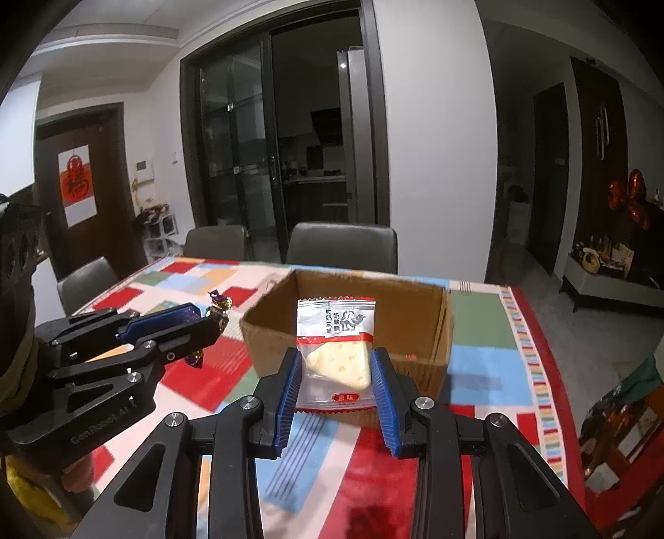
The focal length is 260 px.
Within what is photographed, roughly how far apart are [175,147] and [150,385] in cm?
228.3

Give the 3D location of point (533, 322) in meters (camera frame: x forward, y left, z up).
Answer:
(0.442, -0.439, -0.083)

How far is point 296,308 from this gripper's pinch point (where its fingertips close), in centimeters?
29.0

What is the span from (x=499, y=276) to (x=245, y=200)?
6.549 feet

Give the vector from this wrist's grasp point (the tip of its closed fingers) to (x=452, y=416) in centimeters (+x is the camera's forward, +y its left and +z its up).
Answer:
(-6.1, -3.7, -0.5)

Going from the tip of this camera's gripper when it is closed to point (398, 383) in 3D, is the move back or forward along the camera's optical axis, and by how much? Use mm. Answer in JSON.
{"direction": "back", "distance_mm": 40}

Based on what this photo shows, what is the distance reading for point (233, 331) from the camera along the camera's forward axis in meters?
0.513

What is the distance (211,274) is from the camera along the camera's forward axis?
796 millimetres

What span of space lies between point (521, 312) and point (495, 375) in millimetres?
230

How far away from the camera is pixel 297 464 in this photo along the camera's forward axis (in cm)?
25.9

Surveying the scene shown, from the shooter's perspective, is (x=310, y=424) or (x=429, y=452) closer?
(x=429, y=452)

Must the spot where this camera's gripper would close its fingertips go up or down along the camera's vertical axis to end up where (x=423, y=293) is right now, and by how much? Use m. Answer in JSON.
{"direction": "up", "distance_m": 0.025}

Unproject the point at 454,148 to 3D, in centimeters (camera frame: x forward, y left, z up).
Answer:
(107.7, -61.0, 70.4)

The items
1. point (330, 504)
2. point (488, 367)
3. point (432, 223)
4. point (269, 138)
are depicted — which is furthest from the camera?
point (269, 138)

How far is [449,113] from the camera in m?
0.991

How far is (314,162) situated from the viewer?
3.386 metres

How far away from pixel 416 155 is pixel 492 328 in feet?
3.460

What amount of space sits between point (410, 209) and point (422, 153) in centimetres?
32.4

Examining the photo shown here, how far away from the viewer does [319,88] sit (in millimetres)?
2760

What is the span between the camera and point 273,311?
351 mm

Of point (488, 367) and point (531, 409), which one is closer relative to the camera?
point (531, 409)

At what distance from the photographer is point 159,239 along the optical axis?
5.990 ft

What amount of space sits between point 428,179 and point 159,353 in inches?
54.35

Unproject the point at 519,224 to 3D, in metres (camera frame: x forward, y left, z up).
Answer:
(2.676, -2.424, 0.812)

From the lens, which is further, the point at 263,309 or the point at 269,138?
the point at 269,138

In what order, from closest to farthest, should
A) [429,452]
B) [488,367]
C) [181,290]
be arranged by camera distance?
[429,452] < [488,367] < [181,290]

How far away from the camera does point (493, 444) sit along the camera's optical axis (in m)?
0.054
